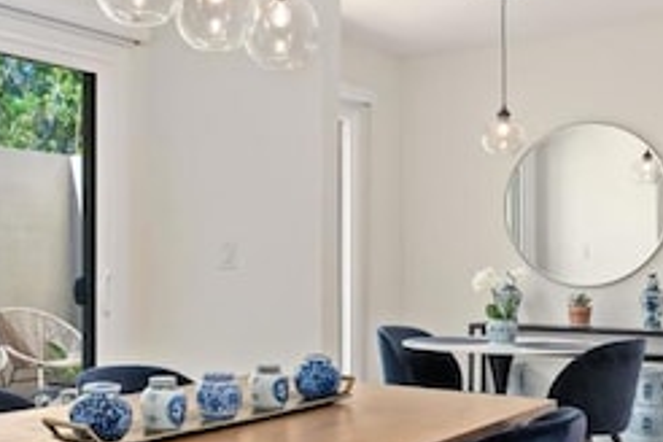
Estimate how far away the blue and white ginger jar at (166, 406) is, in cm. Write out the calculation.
Edges: (163, 374), (163, 432)
Physical size ≈ 12.4 cm
Size in pixels = 432 - 374 = 58 px
Focal length ≈ 940 px
Depth = focal length * physical size / size in pixels = 940 * 12.4 / 58 = 201.0 cm
